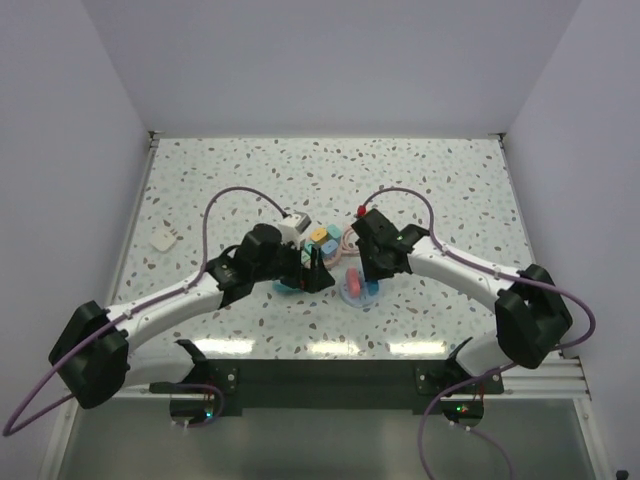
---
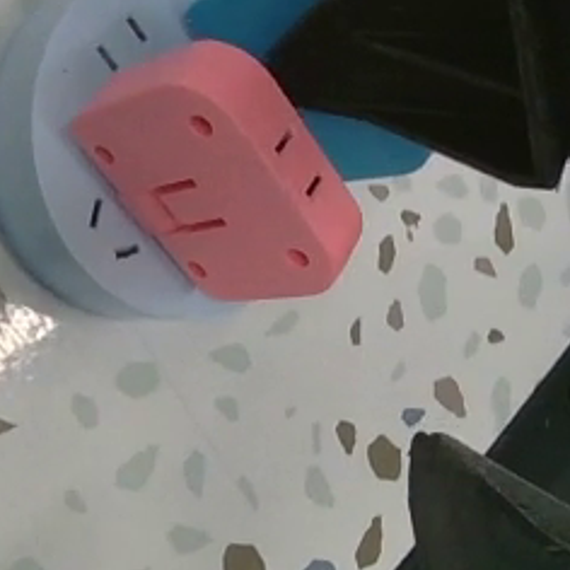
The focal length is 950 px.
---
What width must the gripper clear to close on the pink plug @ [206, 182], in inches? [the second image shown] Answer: 2.7 inches
